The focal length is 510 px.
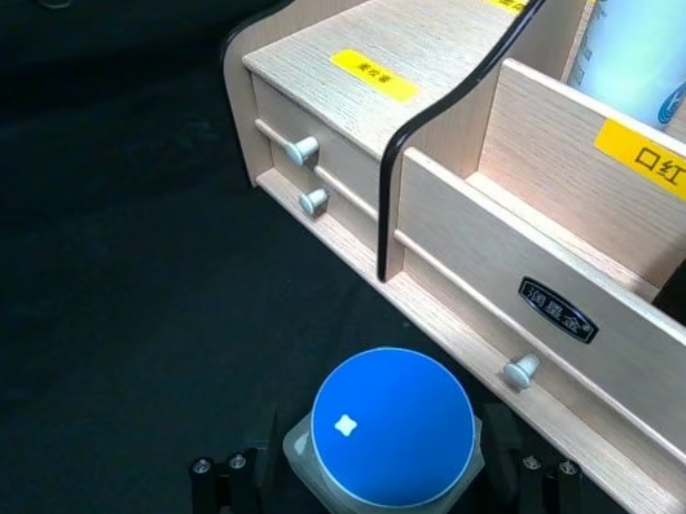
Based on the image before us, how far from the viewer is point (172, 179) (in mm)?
321

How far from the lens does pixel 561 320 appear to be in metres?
0.18

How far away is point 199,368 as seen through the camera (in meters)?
0.24

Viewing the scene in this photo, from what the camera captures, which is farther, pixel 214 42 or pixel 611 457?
pixel 214 42

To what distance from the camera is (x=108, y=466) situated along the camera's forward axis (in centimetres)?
21.6

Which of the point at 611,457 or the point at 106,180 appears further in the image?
the point at 106,180

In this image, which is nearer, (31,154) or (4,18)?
(31,154)

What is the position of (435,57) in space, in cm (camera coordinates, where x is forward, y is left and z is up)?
(24.7, -4.5, 9.7)

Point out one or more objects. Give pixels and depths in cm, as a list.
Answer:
- tiered storage box (567, 298): 16.7 cm

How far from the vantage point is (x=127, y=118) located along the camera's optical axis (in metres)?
0.36

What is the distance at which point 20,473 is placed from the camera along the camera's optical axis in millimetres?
216

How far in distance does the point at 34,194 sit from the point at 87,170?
0.03 metres

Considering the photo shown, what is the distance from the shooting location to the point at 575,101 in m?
0.19

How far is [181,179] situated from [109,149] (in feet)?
0.21

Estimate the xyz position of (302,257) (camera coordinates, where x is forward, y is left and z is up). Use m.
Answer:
(0.279, 0.022, 0.000)

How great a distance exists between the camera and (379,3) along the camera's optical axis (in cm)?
28.3

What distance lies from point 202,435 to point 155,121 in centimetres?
23.1

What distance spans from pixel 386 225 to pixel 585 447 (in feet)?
0.41
